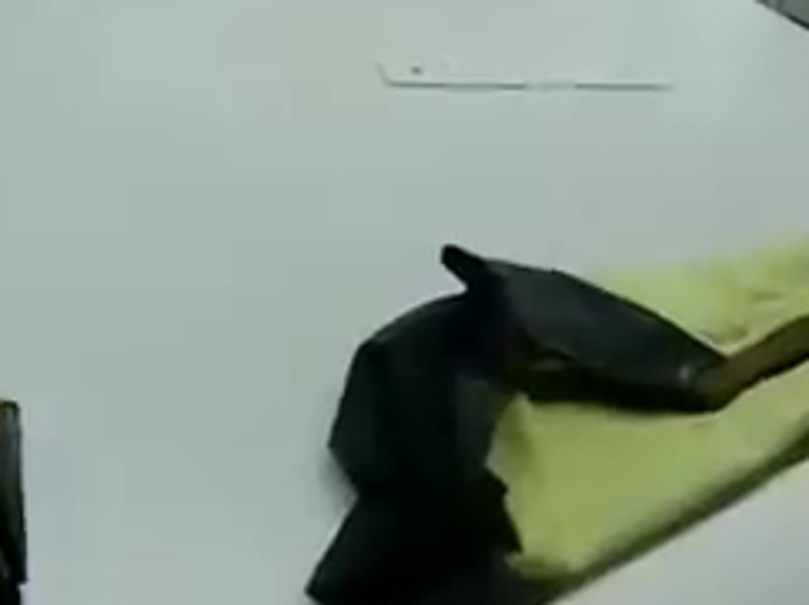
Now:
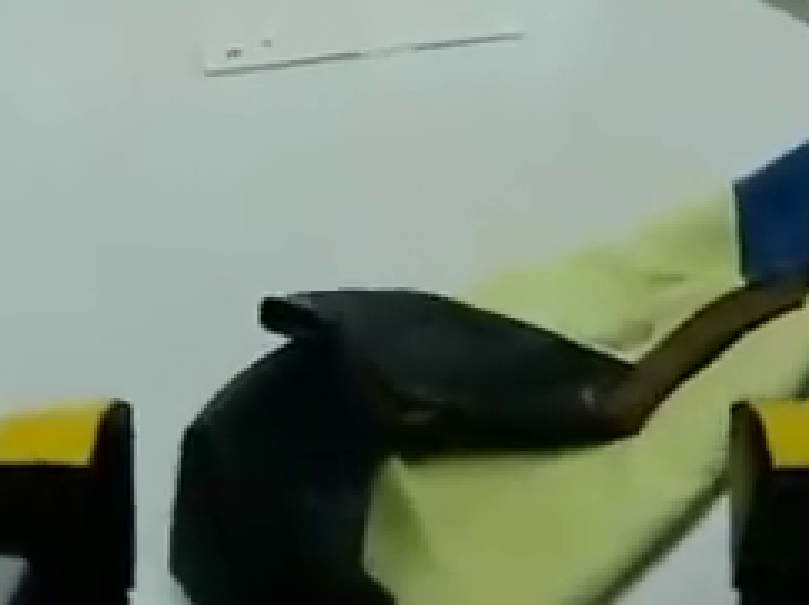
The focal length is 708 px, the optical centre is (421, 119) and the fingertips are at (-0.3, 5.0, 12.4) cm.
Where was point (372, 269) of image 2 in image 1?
[521, 252]
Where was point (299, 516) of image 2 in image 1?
[447, 408]
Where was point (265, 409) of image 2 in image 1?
[437, 335]
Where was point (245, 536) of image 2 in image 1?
[404, 423]
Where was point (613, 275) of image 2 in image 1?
[721, 285]
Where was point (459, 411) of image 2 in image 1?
[581, 367]
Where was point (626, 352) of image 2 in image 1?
[722, 346]
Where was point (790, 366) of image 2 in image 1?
out of view
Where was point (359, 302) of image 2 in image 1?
[514, 272]
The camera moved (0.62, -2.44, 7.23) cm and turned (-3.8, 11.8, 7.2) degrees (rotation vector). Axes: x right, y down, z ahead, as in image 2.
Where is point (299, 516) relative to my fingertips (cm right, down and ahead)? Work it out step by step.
Same point in image 1: (447, 408)
Lens distortion: too large to triangulate
Depth ≈ 18.2 cm
Right of the camera ≈ -3.6 cm
Down from the camera ≈ 11.7 cm
From the fingertips = (right, down, depth) - fingertips = (-3.6, 11.7, 18.2) - (-0.3, 5.0, 12.4) = (-3.3, 6.7, 5.8) cm
Would closing now pinch that exact spot? no
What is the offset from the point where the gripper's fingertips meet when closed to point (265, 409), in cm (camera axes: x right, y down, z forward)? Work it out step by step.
Same point in image 1: (437, 335)
Lens distortion: too large to triangulate
Depth ≈ 21.2 cm
Right of the camera ≈ -5.1 cm
Down from the camera ≈ 9.4 cm
From the fingertips = (right, down, depth) - fingertips = (-5.1, 9.4, 21.2) - (-0.3, 5.0, 12.4) = (-4.8, 4.4, 8.8) cm
Would closing now pinch that exact spot? no
